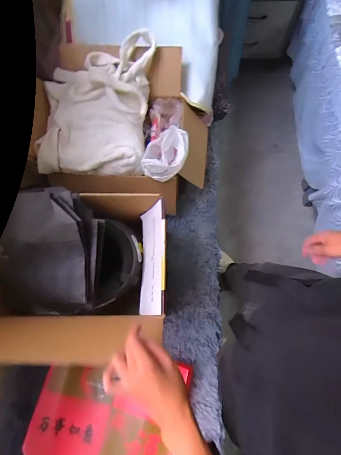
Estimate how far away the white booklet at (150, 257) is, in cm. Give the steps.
Endpoints: (153, 205), (152, 316)
Physical size: about 26.5 cm
Apparent size = sqrt((153 - 152)^2 + (316 - 205)^2) = 111 px
Focal length: about 270 px
Distance from the camera = focal length * physical size / apparent size = 270 * 26.5 / 111 = 64.5 cm
